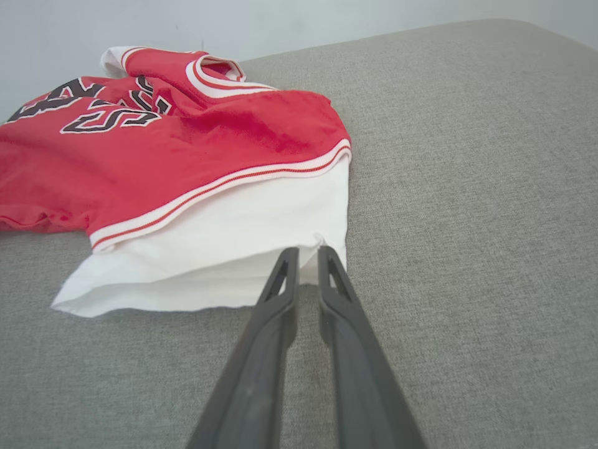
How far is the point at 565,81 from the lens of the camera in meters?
0.227

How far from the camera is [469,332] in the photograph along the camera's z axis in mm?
127

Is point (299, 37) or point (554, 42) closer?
point (554, 42)

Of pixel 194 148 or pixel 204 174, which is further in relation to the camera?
pixel 194 148

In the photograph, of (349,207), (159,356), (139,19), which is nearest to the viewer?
(159,356)

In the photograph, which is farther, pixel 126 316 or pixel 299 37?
pixel 299 37

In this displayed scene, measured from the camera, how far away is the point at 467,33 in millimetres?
344

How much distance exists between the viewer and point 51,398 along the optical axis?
142mm

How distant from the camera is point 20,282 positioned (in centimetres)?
19.5

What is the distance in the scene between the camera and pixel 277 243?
0.153 meters

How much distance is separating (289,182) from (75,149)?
16.5 centimetres

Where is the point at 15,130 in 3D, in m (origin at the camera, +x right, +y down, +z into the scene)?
(-0.229, -0.076, 0.251)

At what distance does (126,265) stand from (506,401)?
0.180 m

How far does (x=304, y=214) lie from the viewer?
165 millimetres

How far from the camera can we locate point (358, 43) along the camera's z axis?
37.0cm

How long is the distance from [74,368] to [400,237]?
0.564ft

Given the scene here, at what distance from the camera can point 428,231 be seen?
0.160 m

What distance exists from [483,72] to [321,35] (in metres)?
0.393

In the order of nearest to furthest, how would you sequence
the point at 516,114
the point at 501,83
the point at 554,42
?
the point at 516,114, the point at 501,83, the point at 554,42

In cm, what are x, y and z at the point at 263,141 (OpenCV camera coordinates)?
(-2.4, -5.8, 21.3)

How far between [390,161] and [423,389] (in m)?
0.133

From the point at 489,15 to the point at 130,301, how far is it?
2.348ft

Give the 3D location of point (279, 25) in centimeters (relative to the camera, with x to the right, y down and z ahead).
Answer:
(-3.5, -36.0, 54.8)
